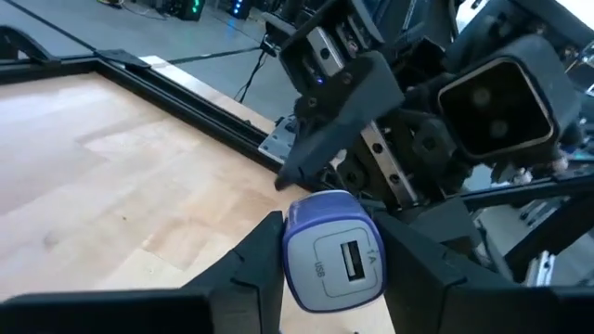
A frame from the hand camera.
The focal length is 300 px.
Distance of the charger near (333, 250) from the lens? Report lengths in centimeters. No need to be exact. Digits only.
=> 8
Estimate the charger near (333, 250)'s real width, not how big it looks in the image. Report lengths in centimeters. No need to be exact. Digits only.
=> 3
